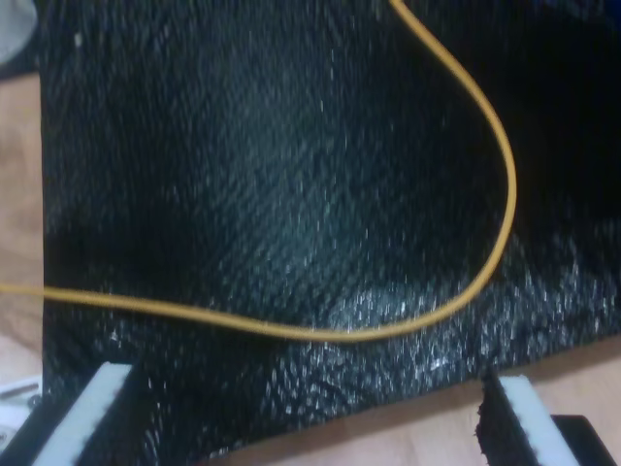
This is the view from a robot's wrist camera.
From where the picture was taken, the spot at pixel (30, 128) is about 43 centimetres away.
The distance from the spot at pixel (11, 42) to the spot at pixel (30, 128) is 7 centimetres.
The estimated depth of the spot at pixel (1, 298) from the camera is 38 centimetres.
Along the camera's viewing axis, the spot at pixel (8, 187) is 40 centimetres out.
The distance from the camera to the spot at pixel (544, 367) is 36 centimetres.
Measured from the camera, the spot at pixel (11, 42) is 44 centimetres away.
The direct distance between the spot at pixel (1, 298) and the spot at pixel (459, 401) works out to 29 centimetres.
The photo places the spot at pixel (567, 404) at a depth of 35 centimetres.
